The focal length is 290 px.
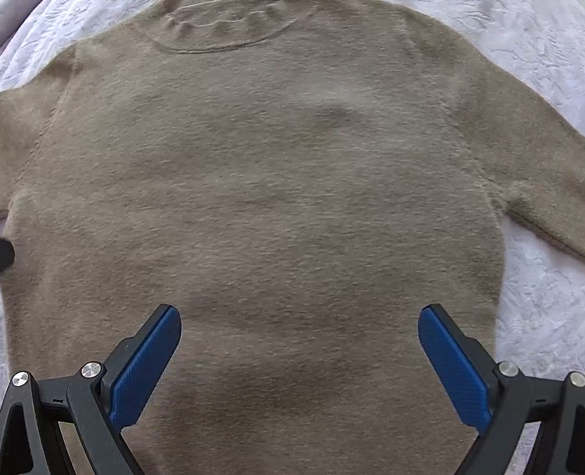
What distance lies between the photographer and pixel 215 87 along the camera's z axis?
181 mm

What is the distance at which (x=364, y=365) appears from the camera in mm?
155

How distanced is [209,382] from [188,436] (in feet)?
0.15

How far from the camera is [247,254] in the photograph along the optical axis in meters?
0.17

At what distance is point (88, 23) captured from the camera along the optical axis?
198mm

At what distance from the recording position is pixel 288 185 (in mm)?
171

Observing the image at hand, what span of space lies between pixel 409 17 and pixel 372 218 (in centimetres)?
18.5

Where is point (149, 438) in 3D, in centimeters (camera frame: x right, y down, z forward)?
(-9.3, 13.2, 14.1)

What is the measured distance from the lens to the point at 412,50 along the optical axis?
0.602 ft

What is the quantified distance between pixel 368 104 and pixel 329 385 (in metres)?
0.18

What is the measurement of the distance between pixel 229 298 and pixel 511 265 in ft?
0.63

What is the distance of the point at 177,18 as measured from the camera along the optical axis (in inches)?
7.63

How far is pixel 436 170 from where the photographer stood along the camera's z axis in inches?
6.77

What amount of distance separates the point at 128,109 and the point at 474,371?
0.808ft

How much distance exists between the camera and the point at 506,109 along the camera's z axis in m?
0.18

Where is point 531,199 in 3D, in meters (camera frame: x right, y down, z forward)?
(0.184, -0.027, 0.169)

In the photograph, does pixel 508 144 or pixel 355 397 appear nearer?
pixel 355 397

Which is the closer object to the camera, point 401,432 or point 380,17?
point 401,432

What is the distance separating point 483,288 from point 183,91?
24.5 cm

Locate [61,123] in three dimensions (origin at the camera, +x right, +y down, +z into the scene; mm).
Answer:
(-201, -96, 180)
